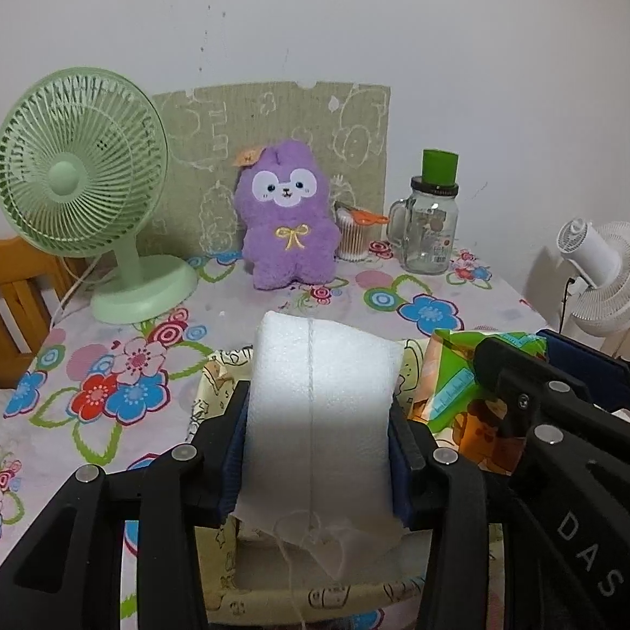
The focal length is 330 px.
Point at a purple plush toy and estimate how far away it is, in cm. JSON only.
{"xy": [282, 194], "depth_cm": 43.0}
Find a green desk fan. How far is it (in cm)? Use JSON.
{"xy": [80, 147], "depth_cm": 23.3}
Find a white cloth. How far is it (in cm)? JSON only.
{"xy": [315, 467], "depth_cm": 8.3}
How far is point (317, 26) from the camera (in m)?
0.378
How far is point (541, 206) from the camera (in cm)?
61.7
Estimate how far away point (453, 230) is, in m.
0.448
